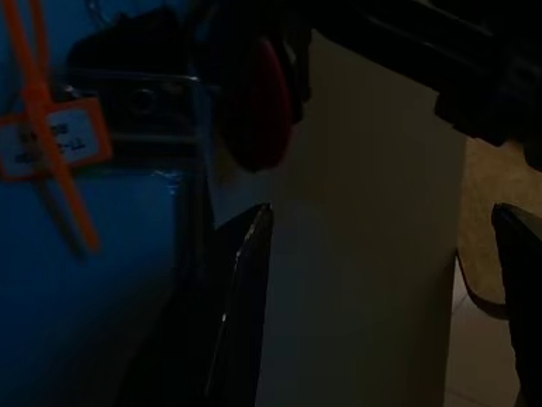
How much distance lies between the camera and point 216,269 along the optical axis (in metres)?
0.087

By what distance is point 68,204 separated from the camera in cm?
10.2

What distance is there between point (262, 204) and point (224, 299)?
2.4 centimetres

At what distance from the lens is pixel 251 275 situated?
9.3 cm

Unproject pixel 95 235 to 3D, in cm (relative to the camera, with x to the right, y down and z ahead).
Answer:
(-3.0, 0.5, 10.3)

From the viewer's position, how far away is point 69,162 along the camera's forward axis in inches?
4.07

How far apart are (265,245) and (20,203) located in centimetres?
4.2

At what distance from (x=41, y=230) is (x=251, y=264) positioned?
0.037 meters

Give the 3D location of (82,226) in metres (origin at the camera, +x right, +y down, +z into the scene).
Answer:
(-0.032, 0.004, 0.102)

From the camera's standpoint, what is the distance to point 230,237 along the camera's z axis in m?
0.095

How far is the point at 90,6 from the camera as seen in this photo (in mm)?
123

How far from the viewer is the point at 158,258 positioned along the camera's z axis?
0.106 metres

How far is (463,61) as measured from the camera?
5.71 inches

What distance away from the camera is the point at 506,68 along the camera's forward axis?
0.467 ft

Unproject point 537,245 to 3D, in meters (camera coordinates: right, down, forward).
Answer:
(0.044, 0.007, 0.088)
